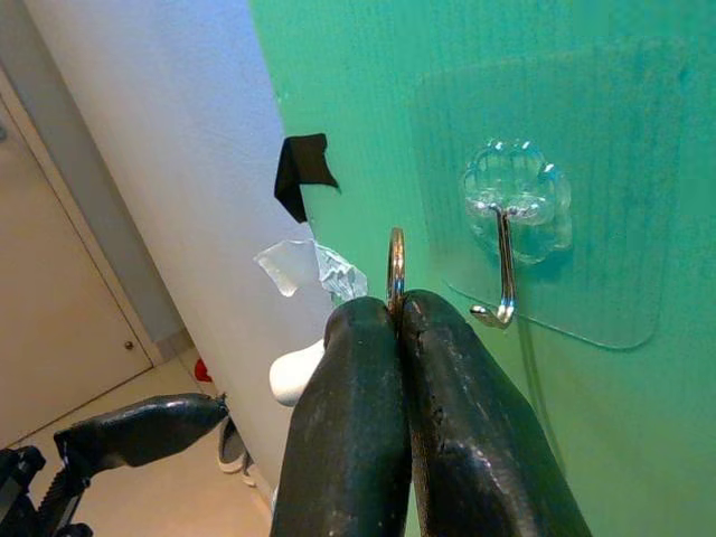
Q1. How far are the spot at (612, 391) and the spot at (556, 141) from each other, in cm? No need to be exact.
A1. They're about 5 cm apart.

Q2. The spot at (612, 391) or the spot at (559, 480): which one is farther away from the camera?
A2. The spot at (612, 391) is the more distant one.

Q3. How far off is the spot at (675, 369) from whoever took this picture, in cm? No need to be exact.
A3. Approximately 7 cm.

